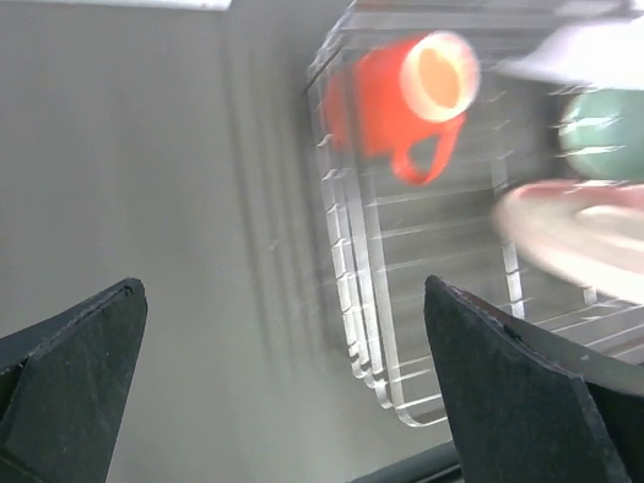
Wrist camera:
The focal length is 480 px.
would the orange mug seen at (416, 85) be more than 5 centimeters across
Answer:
Yep
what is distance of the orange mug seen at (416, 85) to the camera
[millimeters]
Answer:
327
